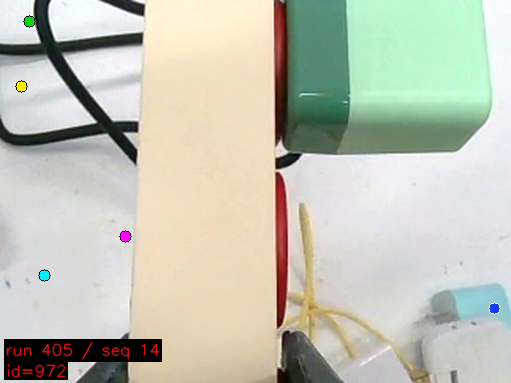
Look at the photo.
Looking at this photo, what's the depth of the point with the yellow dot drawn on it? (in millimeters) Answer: 385
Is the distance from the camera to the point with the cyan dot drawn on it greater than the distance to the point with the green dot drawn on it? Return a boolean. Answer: false
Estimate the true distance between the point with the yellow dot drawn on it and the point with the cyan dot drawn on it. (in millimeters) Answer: 122
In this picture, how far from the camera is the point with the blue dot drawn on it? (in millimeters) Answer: 396
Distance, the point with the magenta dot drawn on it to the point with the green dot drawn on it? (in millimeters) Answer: 156
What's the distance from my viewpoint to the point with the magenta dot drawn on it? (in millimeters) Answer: 370
